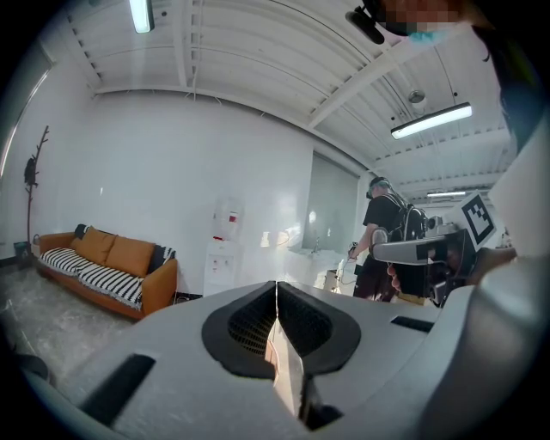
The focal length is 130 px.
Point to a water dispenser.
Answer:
[224, 245]

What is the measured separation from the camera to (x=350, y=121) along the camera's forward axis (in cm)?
158.6

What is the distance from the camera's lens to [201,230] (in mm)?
1389

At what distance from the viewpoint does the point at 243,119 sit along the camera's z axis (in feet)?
5.16

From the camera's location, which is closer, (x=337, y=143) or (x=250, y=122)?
(x=250, y=122)

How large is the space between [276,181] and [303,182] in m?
0.46

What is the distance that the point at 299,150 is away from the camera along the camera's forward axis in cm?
191.8

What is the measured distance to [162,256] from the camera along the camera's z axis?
1.13 meters

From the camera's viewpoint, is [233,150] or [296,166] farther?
[296,166]

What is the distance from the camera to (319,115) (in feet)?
4.92

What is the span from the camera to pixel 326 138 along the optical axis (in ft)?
6.43

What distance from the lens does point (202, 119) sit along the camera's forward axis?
4.446ft

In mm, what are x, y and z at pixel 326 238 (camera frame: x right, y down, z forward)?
(922, 362, 2198)

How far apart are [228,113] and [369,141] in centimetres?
242.8

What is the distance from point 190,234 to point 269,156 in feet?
4.71

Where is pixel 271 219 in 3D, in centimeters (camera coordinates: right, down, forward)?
(-4.1, 1.9, 172.7)

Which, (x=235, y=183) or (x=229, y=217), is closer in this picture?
(x=229, y=217)

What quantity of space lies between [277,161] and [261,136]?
17.55 inches
